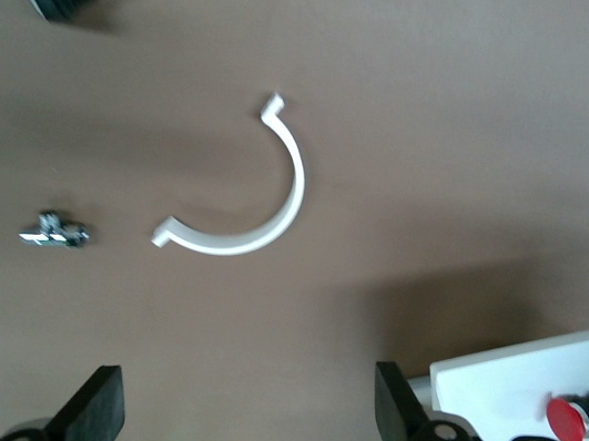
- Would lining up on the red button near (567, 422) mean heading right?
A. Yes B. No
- A
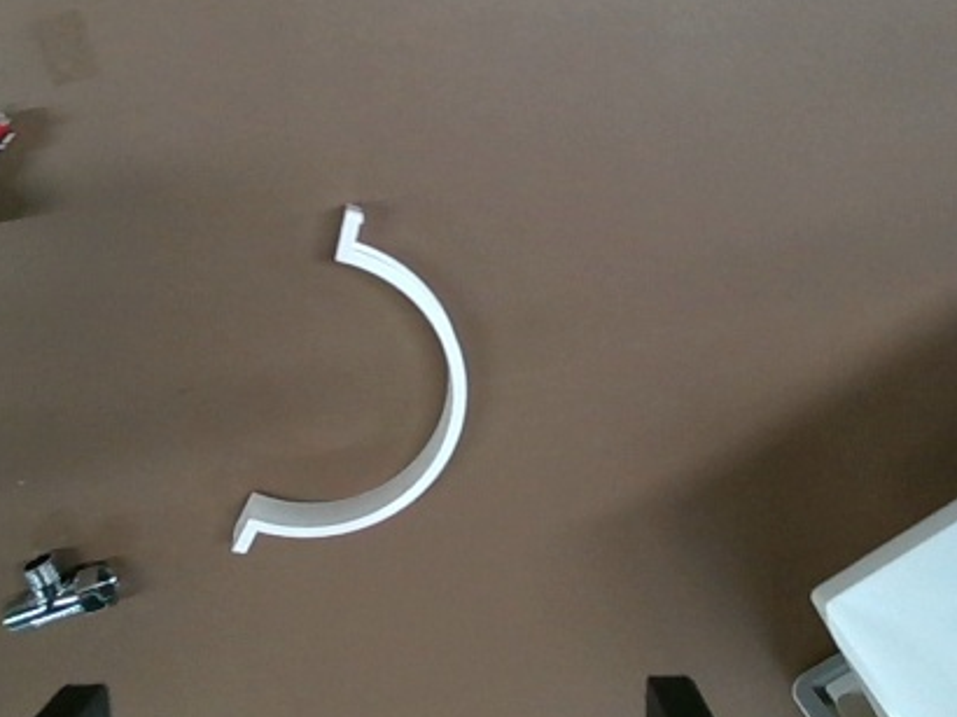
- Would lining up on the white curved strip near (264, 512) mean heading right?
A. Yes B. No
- B
